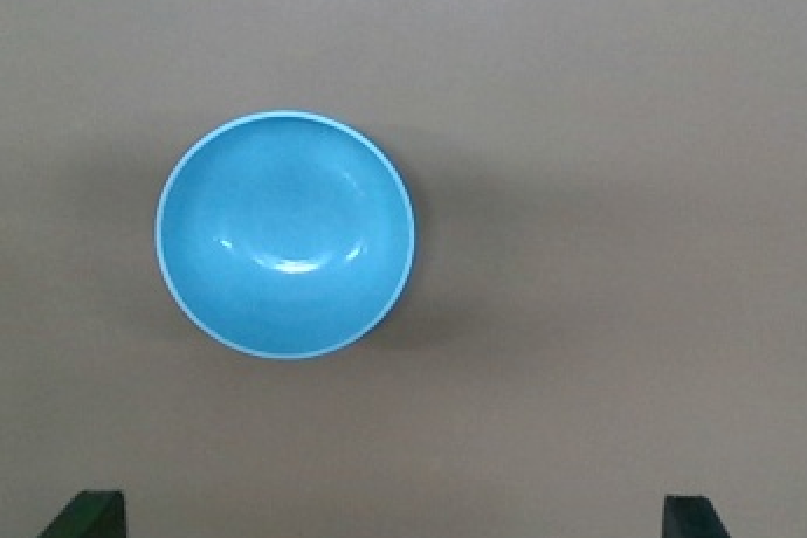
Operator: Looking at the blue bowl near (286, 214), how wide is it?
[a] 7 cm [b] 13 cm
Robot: b
